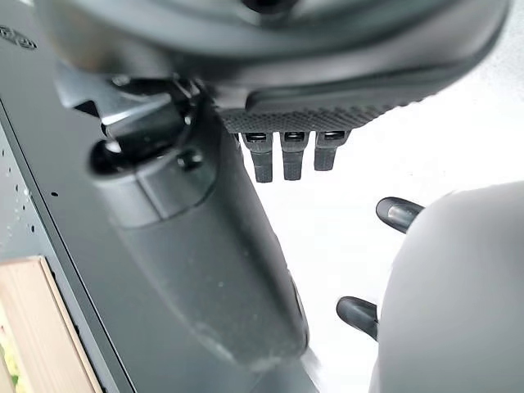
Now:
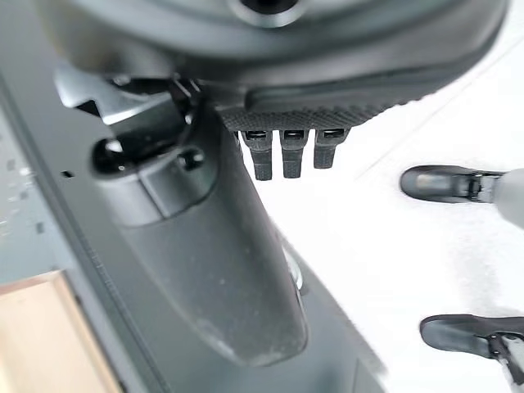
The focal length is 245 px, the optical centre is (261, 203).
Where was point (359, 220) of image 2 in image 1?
[285, 227]
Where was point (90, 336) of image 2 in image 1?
[57, 293]
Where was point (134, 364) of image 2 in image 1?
[82, 308]
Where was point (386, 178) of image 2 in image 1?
[302, 193]
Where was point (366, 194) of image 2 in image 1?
[289, 206]
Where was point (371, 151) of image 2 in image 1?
hidden
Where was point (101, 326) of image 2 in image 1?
[64, 286]
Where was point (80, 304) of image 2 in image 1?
[53, 274]
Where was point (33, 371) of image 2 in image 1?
[19, 307]
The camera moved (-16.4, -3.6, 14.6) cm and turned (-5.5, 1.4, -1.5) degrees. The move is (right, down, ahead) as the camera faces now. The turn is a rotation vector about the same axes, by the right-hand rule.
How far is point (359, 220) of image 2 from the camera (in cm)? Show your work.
In image 1: (285, 227)
Lens distortion: small
Corrected for the turn = (285, 227) rotated by (5.5, -1.4, 1.5) degrees = (279, 204)
Parallax in x = 279 - 359 = -80 px
Pixels from centre = 279 - 261 = 18 px
Depth = (focal length * move right - pixels from centre * move ahead) / parallax = (245 * (-16.4) - 18 * 14.6) / (-80) = (-4018 - 262.8) / (-80) = -4280.8 / (-80) = 53.5 cm
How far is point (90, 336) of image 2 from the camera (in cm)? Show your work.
In image 1: (57, 293)
Lens distortion: small
Corrected for the turn = (57, 293) rotated by (5.5, -1.4, 1.5) degrees = (51, 263)
Parallax in y = 263 - 336 = -73 px
Pixels from centre = 263 - 203 = 60 px
Depth = (focal length * move down - pixels from centre * move ahead) / parallax = (245 * (-3.6) - 60 * 14.6) / (-73) = (-882 - 876) / (-73) = -1758 / (-73) = 24.1 cm
